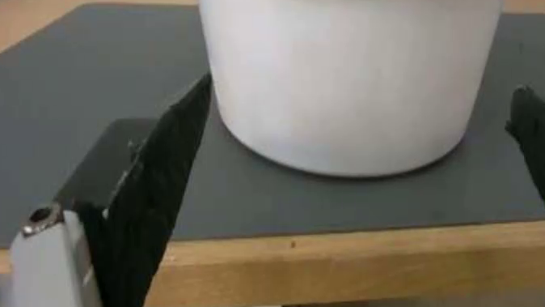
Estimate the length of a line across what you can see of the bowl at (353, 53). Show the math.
Physical size ≈ 18.0 cm
Edge pixels: (204, 40), (485, 65)
Size in the image = sqrt((485 - 204)^2 + (65 - 40)^2) = 282 px
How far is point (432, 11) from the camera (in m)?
0.210
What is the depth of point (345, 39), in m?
0.209
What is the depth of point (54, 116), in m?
0.284
